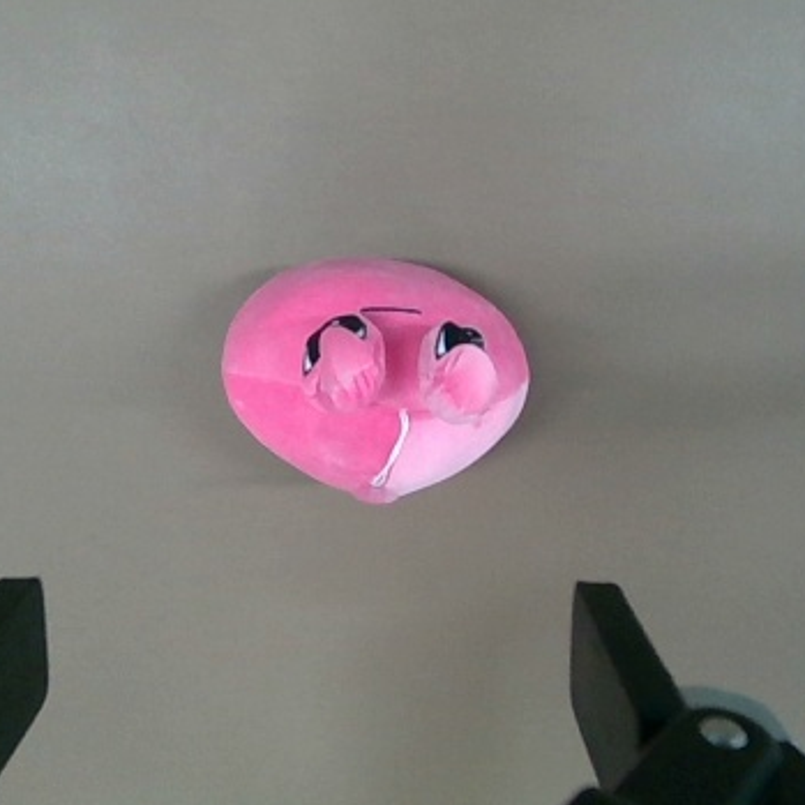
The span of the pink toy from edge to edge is 7 in.
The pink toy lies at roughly 18 in from the camera.
